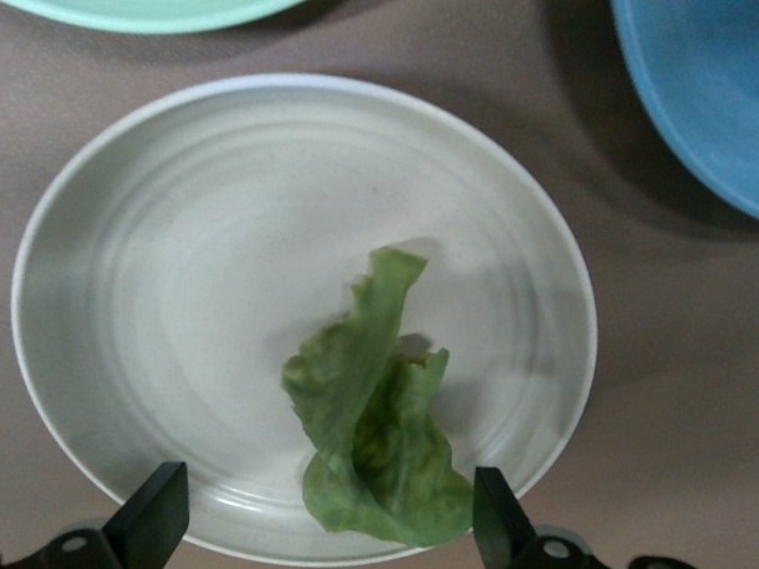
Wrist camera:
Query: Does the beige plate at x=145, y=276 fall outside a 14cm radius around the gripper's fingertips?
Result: No
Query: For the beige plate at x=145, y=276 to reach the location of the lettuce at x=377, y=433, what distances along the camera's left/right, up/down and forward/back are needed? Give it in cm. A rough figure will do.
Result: Right: 8cm; down: 5cm; back: 1cm
